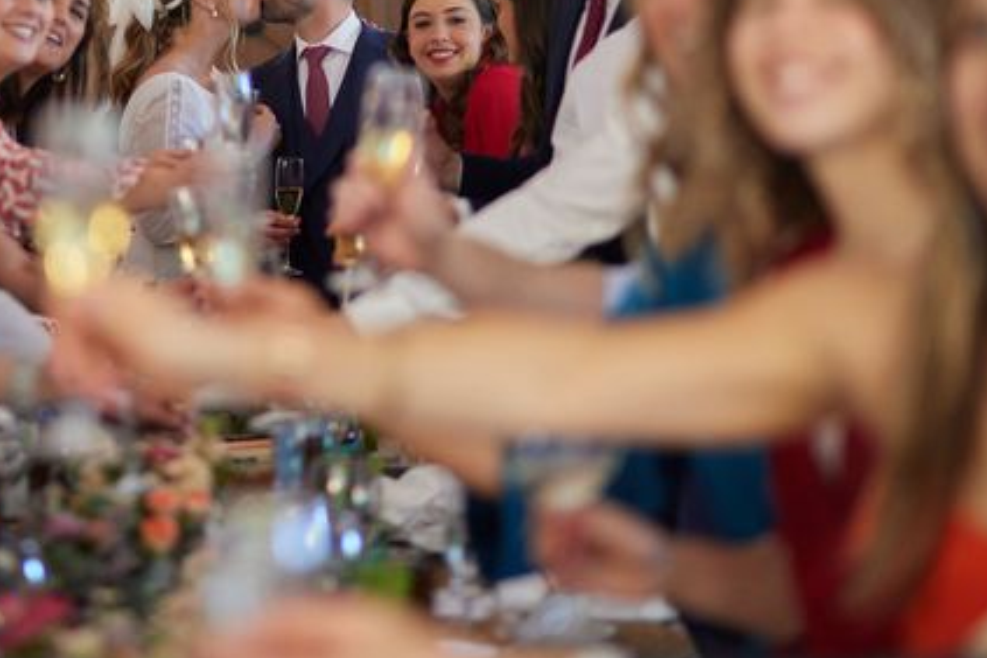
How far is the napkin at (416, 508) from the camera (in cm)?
294.5
